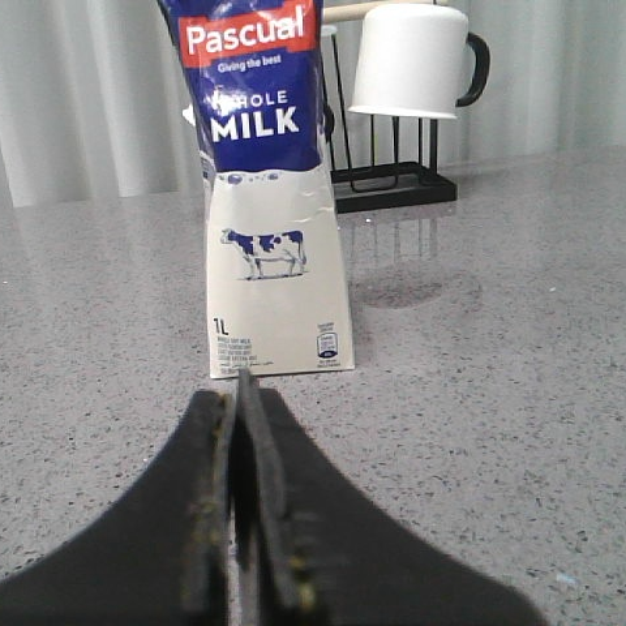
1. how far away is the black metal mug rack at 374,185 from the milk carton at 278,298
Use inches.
16.6
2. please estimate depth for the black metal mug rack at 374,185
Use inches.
27.2
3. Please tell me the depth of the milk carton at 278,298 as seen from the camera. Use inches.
12.0
